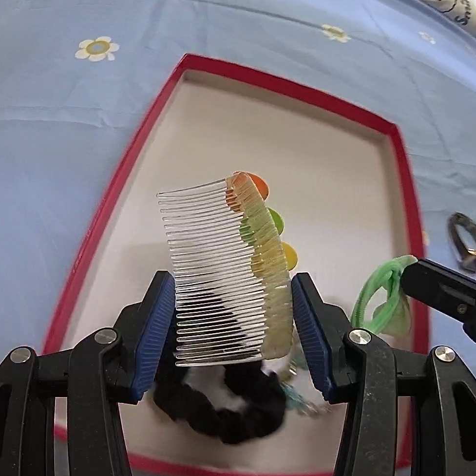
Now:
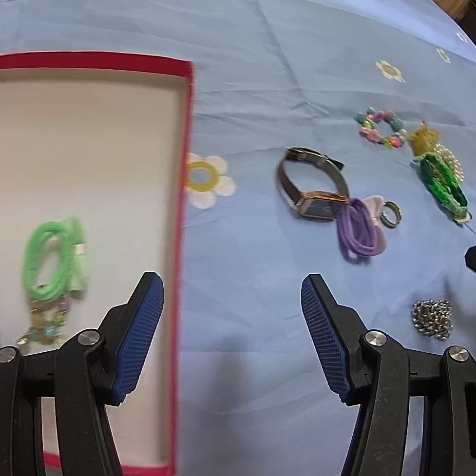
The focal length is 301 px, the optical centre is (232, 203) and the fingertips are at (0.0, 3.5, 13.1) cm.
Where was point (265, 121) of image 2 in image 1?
[435, 185]
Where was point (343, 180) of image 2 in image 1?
out of view
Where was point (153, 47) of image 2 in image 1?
[349, 96]
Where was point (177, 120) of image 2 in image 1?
[385, 174]
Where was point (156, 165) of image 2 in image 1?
[380, 214]
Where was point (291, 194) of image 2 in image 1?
[460, 250]
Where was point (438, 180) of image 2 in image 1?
out of view
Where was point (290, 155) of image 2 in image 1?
[456, 218]
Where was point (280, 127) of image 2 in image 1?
[444, 193]
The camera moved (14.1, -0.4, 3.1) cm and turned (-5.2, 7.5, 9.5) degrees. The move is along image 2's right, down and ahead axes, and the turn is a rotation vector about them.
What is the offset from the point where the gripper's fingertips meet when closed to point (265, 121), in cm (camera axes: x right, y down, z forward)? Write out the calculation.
In image 1: (435, 185)
Lens distortion: too large to triangulate
Depth by eye: about 25.2 cm
Right of the camera: about 2.9 cm
Down from the camera: about -7.1 cm
Offset = (right, down, depth) - fingertips = (2.9, -7.1, 25.2) - (0.0, 3.5, 13.1) = (2.9, -10.6, 12.1) cm
Is that point where the fingertips would close? no
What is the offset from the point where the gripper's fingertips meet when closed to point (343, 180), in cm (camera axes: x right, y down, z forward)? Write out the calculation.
In image 1: out of view, so can't triangulate
Depth by eye: about 23.2 cm
Right of the camera: about 9.0 cm
Down from the camera: about -1.8 cm
Offset = (right, down, depth) - fingertips = (9.0, -1.8, 23.2) - (0.0, 3.5, 13.1) = (9.0, -5.3, 10.1) cm
Is that point where the fingertips would close? no
